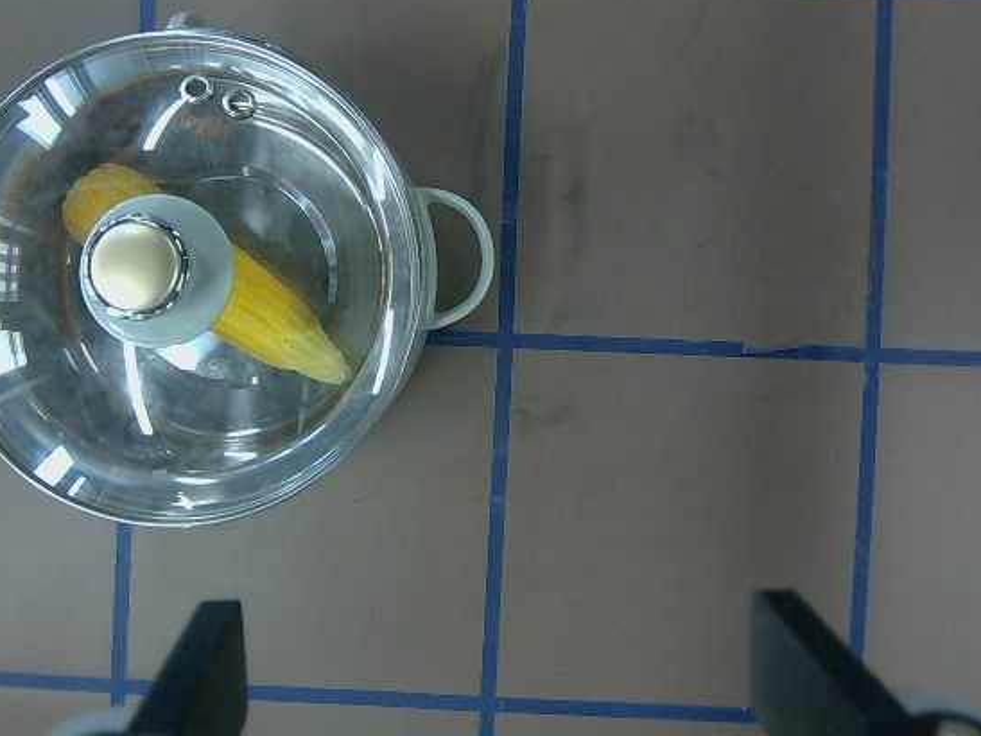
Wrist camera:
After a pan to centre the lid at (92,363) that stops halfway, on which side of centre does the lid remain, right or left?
left
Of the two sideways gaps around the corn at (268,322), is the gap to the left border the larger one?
no
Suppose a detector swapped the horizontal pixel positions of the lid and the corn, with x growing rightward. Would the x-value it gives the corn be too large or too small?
too small
